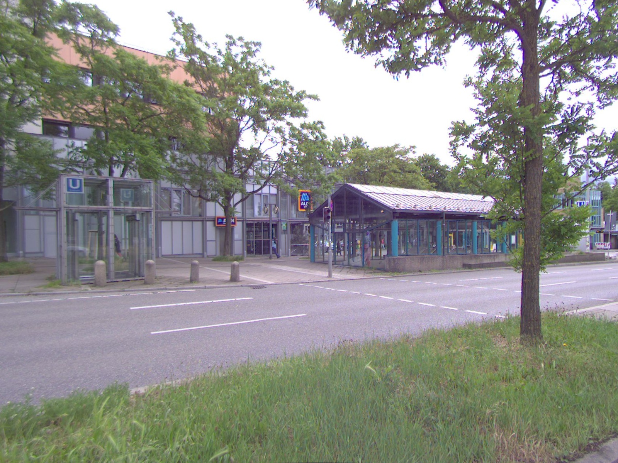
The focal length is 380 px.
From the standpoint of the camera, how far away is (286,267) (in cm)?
1902

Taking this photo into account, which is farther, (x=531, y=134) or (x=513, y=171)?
(x=513, y=171)

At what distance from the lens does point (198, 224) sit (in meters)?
29.6

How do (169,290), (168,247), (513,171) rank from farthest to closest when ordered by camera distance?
(168,247)
(169,290)
(513,171)

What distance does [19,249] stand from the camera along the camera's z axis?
23.3m

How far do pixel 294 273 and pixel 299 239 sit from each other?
22.6 metres

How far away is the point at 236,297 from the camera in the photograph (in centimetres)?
1013

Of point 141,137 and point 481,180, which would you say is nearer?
point 481,180

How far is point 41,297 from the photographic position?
10536mm

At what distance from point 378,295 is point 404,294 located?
2.33ft

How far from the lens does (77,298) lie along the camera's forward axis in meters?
10.0

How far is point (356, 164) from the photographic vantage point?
33.5 metres

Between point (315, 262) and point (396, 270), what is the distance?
18.5 feet

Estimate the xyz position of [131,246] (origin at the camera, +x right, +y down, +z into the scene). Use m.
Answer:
(-6.67, 0.56, 14.53)

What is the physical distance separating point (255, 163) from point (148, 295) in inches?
739

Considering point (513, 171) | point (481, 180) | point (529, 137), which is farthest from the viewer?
point (481, 180)

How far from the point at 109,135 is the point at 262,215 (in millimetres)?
17891

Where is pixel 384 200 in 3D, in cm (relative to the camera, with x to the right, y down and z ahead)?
(384, -154, 1930)

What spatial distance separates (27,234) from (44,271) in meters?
10.4

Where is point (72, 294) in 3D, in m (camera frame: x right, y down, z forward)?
(-6.72, 1.71, 11.03)

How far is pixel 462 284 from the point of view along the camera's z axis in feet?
40.3

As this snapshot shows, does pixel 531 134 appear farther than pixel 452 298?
No

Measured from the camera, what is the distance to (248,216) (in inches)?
1255
